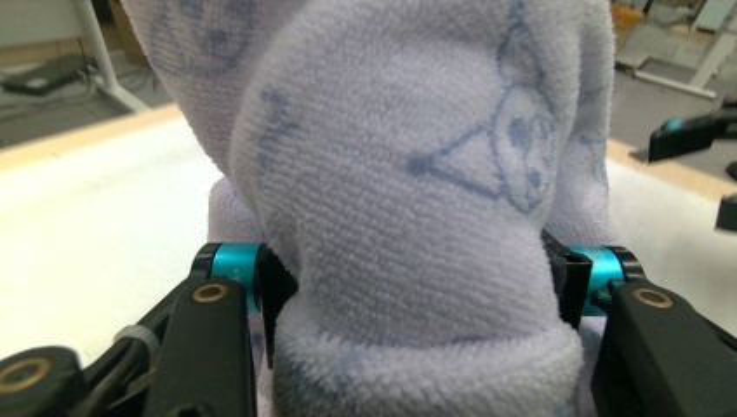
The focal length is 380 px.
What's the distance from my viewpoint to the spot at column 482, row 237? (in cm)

around 5.5 cm

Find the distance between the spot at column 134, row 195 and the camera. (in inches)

around 11.2 in

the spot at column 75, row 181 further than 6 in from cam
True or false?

true

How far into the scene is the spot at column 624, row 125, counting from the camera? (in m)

around 2.100 m

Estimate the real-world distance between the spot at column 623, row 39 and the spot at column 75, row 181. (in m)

around 3.002 m

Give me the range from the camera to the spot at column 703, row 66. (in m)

around 2.856 m

